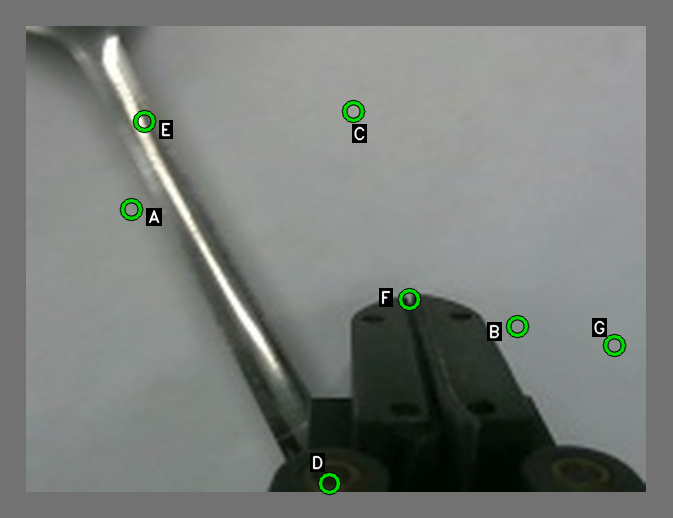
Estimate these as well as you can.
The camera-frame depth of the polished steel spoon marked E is 4.5 inches.
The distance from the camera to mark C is 4.6 inches.
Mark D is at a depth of 2.6 inches.
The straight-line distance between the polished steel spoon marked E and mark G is 3.2 inches.
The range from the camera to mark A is 4.4 inches.
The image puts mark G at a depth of 4.5 inches.
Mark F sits 4.5 inches from the camera.
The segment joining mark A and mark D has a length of 2.4 inches.
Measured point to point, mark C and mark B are 1.7 inches apart.
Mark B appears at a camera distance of 4.5 inches.
